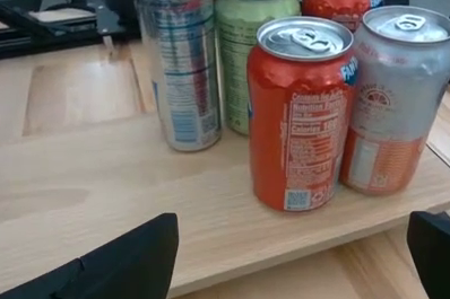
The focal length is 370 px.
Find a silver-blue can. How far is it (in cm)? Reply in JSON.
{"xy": [173, 1], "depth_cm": 23.9}
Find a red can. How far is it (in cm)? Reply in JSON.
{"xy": [302, 60], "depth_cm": 19.5}
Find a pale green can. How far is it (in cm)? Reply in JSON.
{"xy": [257, 0], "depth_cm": 25.8}
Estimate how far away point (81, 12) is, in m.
0.637
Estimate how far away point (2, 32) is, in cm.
57.0
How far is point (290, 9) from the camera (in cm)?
27.0
